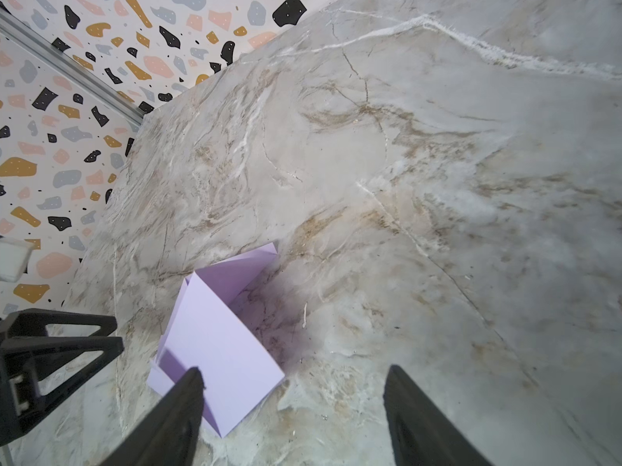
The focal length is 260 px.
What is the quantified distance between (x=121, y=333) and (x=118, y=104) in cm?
59.3

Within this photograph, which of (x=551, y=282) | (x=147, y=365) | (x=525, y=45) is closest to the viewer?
(x=551, y=282)

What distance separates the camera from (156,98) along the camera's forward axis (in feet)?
2.131

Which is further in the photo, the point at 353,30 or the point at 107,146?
the point at 107,146

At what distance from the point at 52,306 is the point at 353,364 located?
2.396ft

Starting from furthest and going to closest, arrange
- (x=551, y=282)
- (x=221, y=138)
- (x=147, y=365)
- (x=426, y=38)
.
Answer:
(x=221, y=138)
(x=147, y=365)
(x=426, y=38)
(x=551, y=282)

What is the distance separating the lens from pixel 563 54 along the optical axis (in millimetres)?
187

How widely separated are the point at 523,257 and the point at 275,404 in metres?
0.193

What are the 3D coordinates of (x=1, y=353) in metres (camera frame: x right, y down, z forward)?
(-0.219, 0.080, 0.172)

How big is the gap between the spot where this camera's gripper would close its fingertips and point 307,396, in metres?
0.119

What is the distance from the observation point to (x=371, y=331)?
0.188 m

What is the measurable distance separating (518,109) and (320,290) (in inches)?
7.34

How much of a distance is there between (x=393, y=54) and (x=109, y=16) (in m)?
0.554

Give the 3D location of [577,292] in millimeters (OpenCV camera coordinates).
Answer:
(136, 29, 144)

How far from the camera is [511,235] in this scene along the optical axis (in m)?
0.166

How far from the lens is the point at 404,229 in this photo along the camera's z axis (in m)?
0.201

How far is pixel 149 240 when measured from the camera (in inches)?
16.31

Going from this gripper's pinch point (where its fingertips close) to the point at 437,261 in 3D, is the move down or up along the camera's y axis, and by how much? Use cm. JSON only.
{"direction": "up", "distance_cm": 3.2}

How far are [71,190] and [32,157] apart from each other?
91 mm

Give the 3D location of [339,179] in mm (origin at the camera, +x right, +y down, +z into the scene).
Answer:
(26, -48, 250)

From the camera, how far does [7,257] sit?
0.194 m

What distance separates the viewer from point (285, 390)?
0.205 m

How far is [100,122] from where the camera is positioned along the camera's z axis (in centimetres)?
64.3

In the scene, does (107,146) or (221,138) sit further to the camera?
(107,146)

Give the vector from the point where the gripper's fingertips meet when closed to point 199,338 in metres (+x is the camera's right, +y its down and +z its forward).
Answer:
(-0.075, 0.023, 0.093)

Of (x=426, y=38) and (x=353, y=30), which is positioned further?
(x=353, y=30)

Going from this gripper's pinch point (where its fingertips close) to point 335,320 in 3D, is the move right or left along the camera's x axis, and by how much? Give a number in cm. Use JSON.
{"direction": "right", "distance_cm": 2.5}
